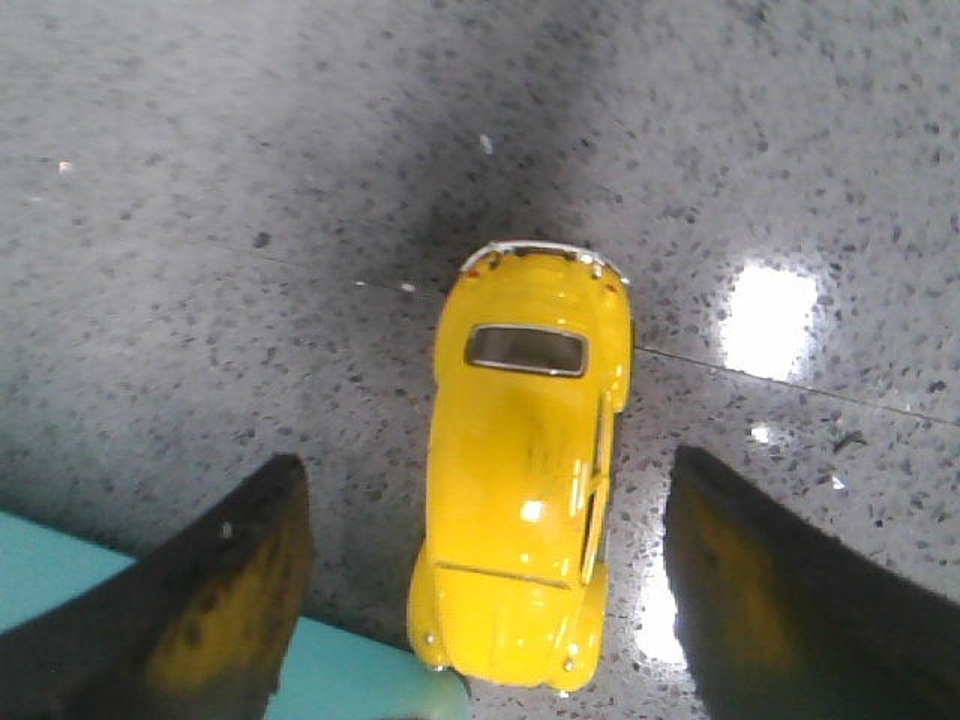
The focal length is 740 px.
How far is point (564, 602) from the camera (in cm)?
15.6
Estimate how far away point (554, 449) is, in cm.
15.1
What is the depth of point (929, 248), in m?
0.172
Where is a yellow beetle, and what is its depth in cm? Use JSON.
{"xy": [534, 336], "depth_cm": 15.9}
